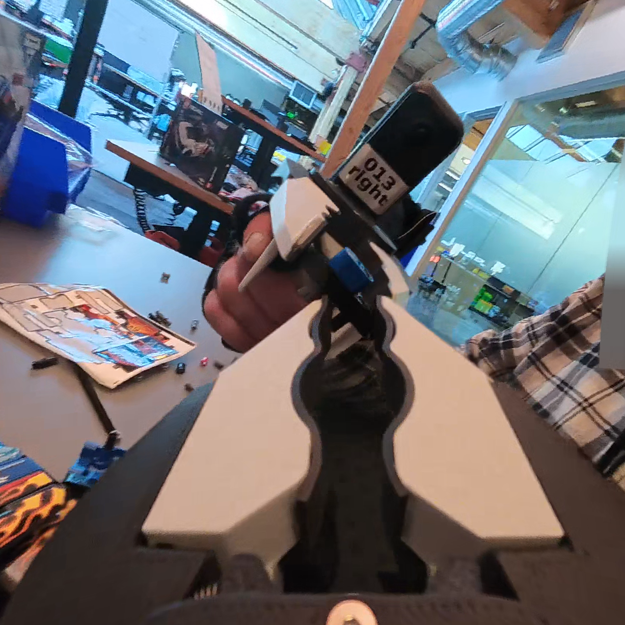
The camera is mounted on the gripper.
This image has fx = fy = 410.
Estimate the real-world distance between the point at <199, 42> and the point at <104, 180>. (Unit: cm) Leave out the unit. 214
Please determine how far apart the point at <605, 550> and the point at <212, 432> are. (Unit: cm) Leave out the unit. 7
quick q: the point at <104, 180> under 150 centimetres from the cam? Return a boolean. False
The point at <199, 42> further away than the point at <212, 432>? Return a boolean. True
